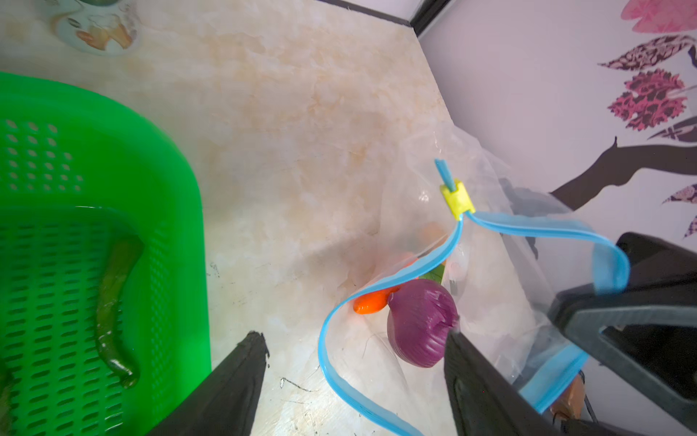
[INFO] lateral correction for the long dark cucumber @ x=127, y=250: Left
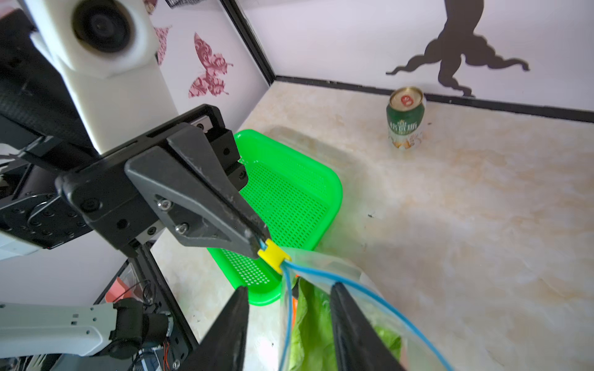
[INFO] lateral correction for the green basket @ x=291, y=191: Right
